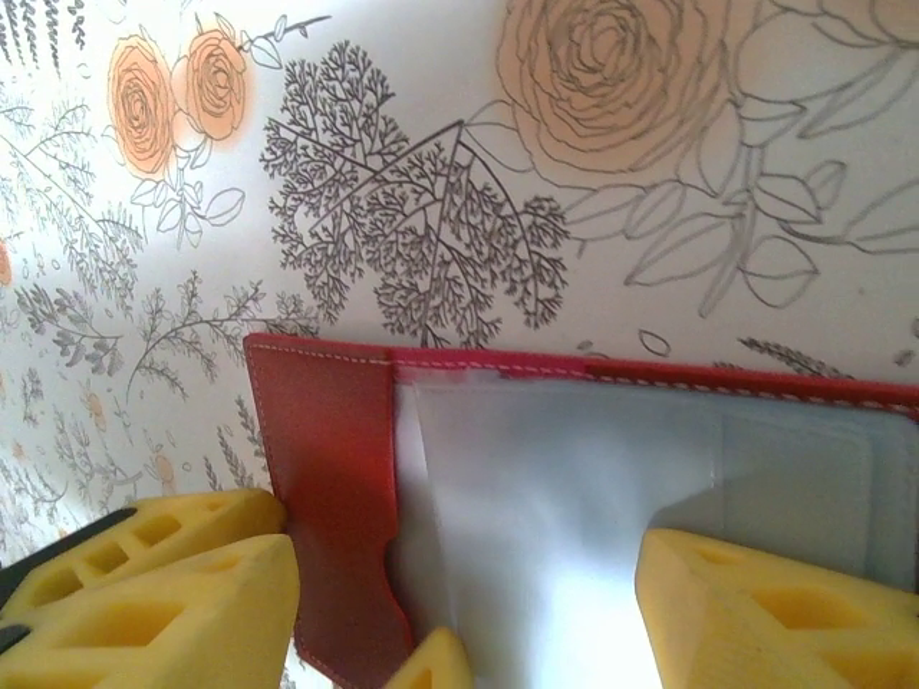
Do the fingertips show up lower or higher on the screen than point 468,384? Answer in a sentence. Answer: The fingertips are lower in the photo.
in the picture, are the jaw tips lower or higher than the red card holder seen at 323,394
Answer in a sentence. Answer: In the picture, the jaw tips appear lower than the red card holder seen at 323,394.
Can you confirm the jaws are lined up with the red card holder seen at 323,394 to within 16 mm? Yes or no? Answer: No.
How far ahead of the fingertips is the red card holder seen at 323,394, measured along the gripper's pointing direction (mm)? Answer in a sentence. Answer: I'd say 49 mm.
